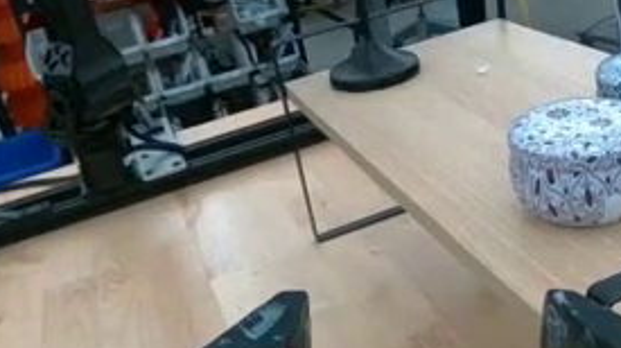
pixel <552, 96> depth value: 44.1 cm
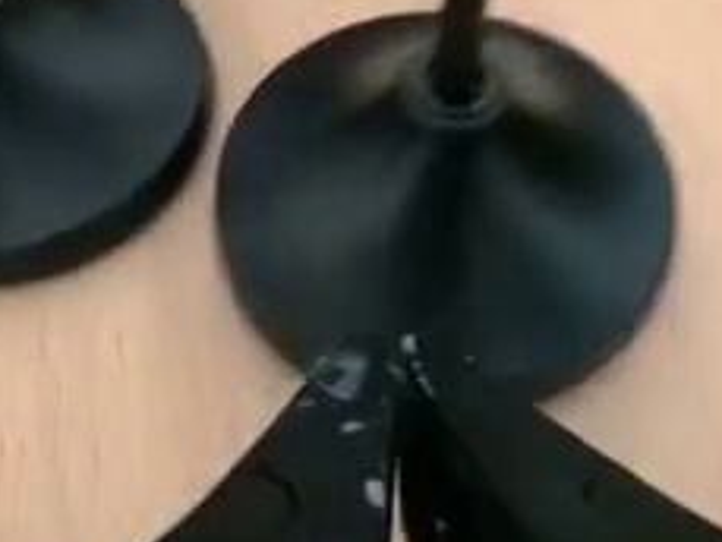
pixel <111, 178> depth value: 14.9 cm
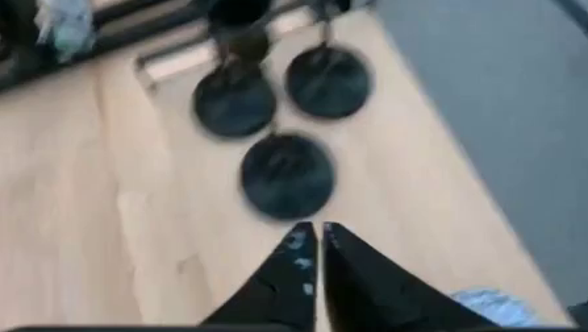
pixel <586, 132> depth value: 137.6 cm
